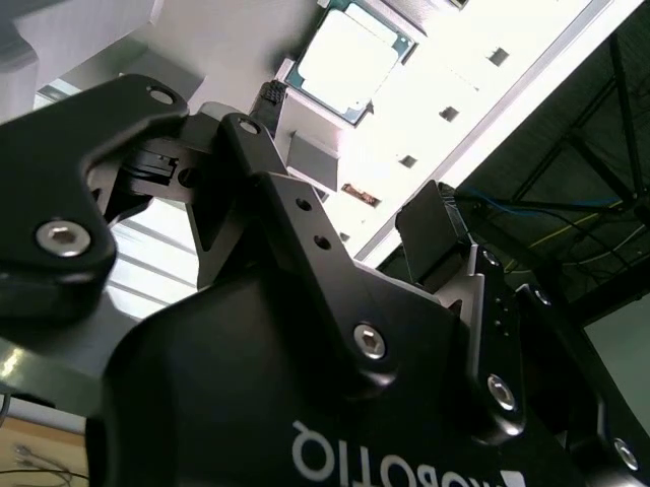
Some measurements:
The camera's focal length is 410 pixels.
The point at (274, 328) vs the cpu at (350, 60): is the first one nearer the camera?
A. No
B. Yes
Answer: B
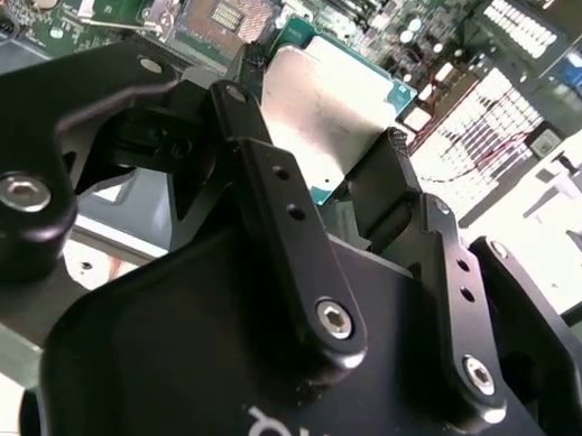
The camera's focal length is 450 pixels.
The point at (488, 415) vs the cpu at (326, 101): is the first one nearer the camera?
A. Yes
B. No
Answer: A
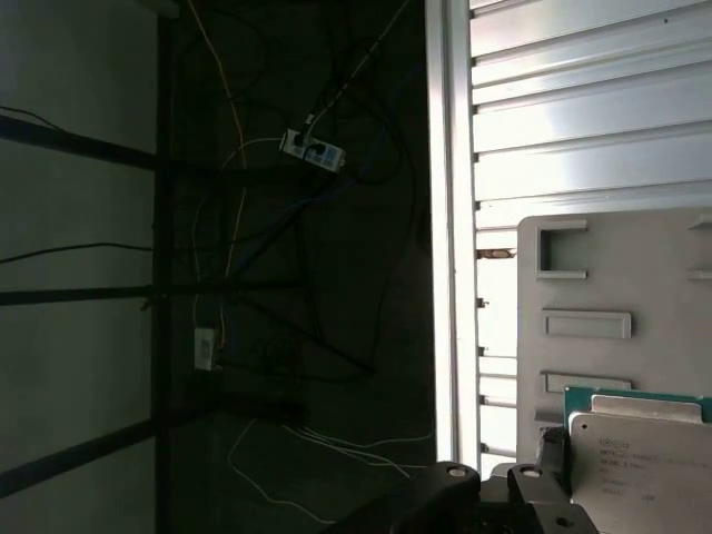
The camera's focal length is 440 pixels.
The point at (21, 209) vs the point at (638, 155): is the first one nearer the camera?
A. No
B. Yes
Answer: A
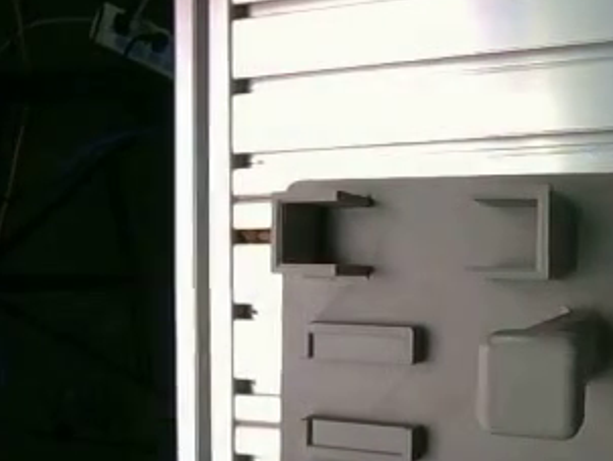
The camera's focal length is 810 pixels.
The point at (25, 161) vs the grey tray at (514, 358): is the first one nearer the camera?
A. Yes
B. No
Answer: B
